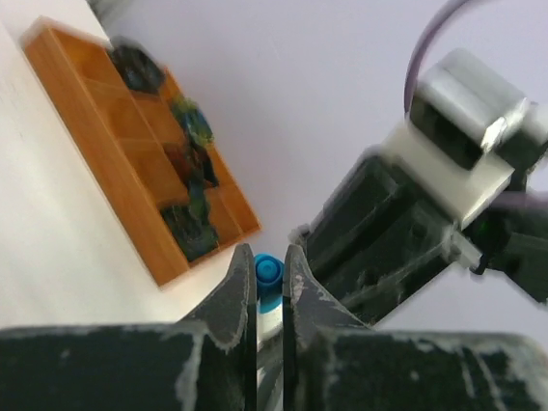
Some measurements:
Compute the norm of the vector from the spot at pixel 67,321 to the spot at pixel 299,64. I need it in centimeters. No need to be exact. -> 52 centimeters.
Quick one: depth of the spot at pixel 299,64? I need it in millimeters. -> 642 millimeters.
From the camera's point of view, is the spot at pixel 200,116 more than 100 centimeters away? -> No.
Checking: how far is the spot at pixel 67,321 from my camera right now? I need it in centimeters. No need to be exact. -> 33 centimeters.
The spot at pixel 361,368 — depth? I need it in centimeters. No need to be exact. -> 3 centimeters.
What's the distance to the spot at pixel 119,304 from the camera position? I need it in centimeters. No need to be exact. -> 38 centimeters.
